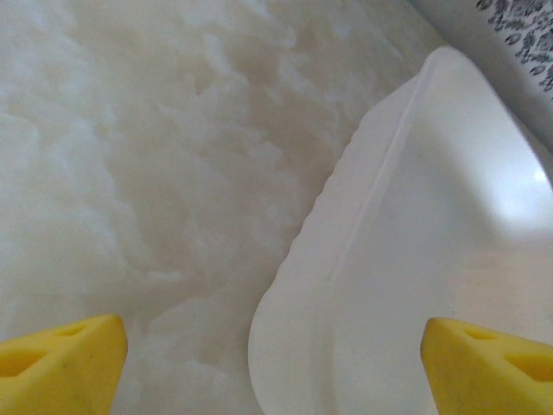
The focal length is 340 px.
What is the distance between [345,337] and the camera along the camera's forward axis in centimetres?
18.4

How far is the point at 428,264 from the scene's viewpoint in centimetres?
24.1

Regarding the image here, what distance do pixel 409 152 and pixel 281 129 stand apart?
11.5 centimetres

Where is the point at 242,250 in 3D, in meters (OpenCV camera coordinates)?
(-0.014, 0.019, 0.163)

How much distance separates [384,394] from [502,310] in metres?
0.113

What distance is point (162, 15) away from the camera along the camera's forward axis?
6.76 inches

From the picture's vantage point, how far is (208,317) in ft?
0.479

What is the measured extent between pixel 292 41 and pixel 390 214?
133 millimetres

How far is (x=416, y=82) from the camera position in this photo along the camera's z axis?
0.181 m

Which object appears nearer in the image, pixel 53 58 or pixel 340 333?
pixel 53 58

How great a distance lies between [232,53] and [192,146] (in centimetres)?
6.7

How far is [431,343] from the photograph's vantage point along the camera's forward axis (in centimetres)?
9.0

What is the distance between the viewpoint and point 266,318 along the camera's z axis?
0.482 feet

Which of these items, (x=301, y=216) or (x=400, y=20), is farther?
(x=400, y=20)

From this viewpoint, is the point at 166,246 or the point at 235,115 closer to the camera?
the point at 166,246

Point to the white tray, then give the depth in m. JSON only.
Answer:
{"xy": [433, 259], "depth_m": 0.245}

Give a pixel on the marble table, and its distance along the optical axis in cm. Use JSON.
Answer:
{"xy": [129, 129], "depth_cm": 14.7}

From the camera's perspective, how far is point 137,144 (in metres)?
0.148

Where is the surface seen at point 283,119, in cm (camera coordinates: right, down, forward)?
(0.8, -5.3, 20.1)
